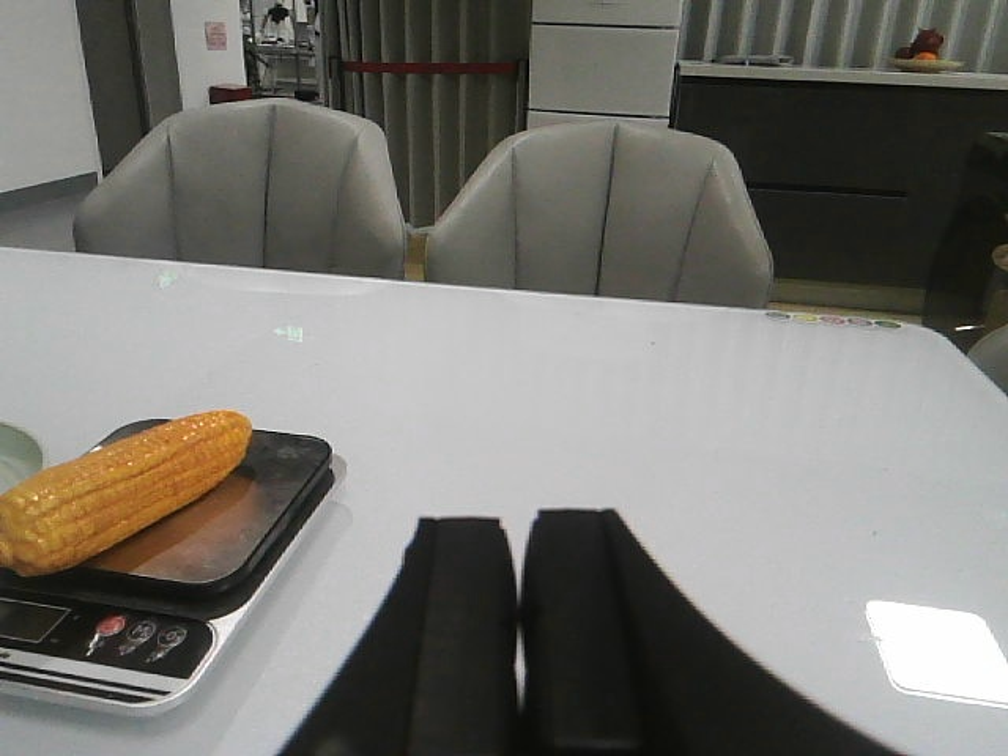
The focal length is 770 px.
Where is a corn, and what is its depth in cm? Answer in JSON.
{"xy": [88, 503], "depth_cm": 34.9}
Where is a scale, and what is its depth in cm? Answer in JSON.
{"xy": [117, 633], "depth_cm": 33.7}
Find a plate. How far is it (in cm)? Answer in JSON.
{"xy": [907, 63], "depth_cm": 300.6}
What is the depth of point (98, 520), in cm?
35.3
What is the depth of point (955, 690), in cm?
35.7
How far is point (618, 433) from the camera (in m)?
0.576
